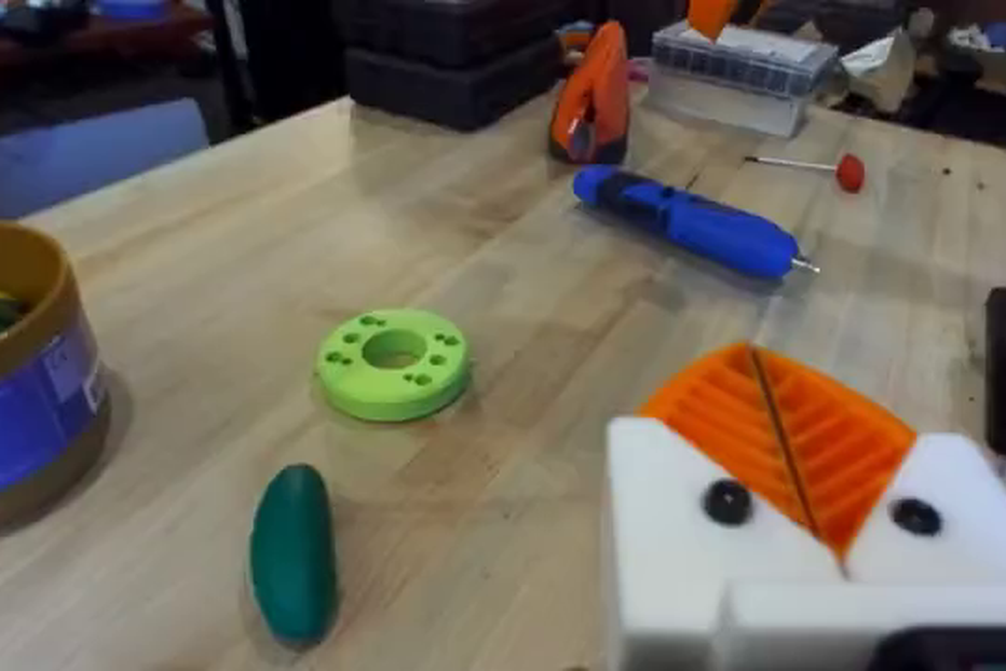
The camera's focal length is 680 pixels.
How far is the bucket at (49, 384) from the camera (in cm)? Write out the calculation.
Actual span ≈ 12.7 cm
Edges: (51, 239), (51, 502)
Apparent span = 502 − 239 = 263 px
Distance from the camera = focal length × actual span / apparent span = 680 × 12.7 / 263 = 32.8 cm
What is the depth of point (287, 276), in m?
0.496
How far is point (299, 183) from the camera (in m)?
0.612
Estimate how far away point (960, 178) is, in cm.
75.1
